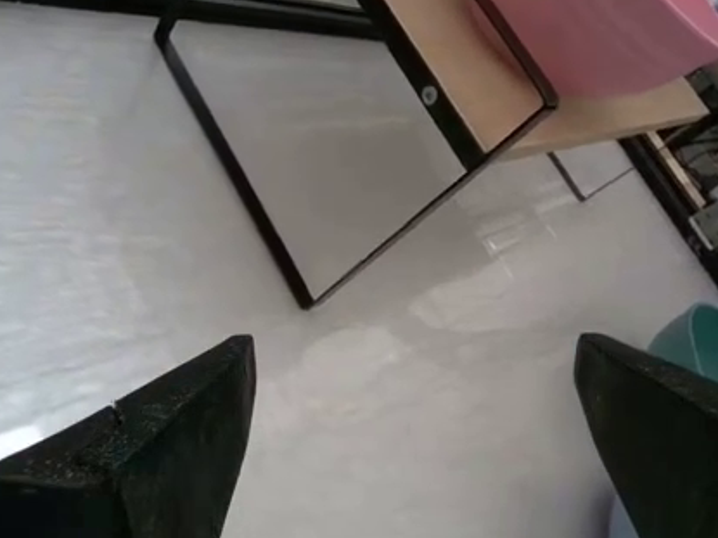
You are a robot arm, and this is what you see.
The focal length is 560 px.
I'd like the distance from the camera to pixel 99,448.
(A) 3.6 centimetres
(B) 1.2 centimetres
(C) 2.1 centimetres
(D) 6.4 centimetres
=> D
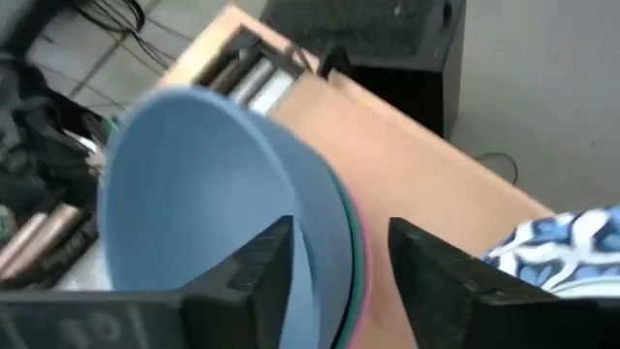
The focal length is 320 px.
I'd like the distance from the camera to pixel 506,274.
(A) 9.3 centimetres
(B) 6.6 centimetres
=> B
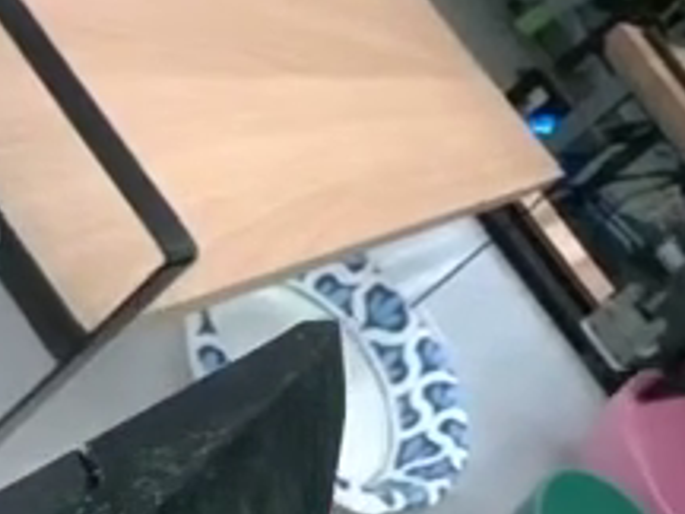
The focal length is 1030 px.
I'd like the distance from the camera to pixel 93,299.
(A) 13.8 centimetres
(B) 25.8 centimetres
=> B
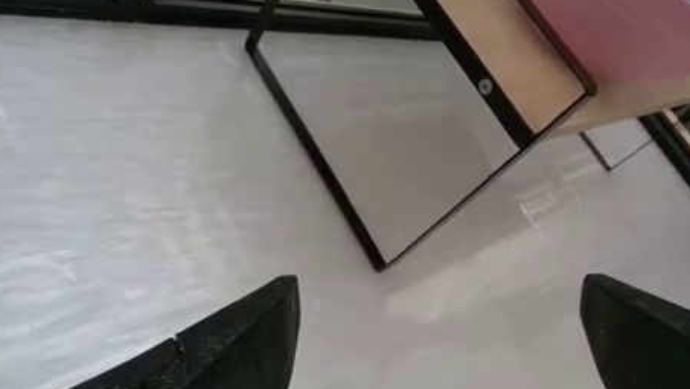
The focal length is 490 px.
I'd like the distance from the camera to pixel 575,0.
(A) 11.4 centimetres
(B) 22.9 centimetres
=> B
